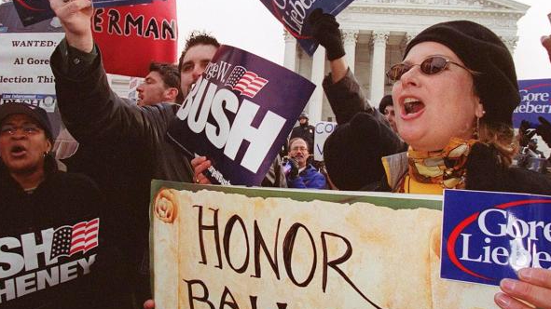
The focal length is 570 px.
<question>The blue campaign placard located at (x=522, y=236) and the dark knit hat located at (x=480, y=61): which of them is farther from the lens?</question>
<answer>The dark knit hat.</answer>
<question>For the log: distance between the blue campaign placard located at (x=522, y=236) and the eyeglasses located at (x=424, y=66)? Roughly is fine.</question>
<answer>18 inches.</answer>
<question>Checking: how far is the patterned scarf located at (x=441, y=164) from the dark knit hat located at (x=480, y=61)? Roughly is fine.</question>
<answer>8 inches.</answer>
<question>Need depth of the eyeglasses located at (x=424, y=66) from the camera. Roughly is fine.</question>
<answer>45 inches.</answer>
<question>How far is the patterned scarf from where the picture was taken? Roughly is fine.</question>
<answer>44 inches.</answer>
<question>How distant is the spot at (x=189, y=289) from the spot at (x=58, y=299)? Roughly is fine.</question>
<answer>18 inches.</answer>
